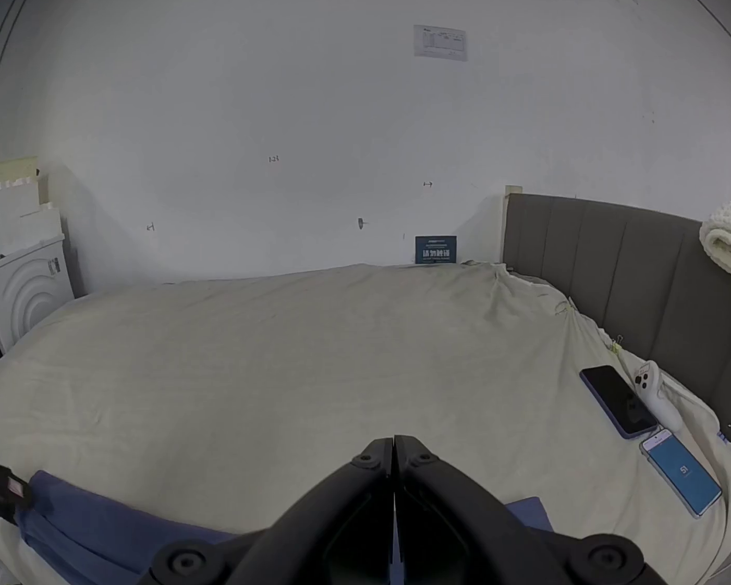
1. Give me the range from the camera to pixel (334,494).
2.6 inches
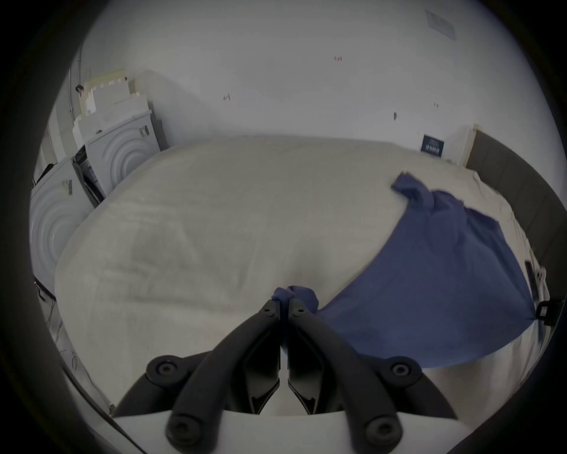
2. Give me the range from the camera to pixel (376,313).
6.9 inches
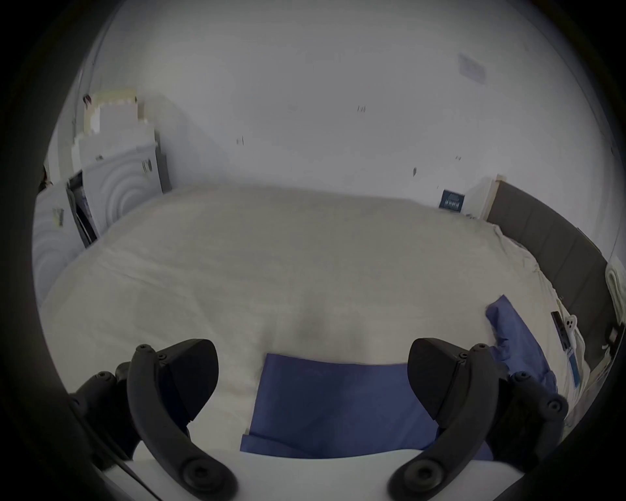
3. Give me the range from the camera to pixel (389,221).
25.1 inches
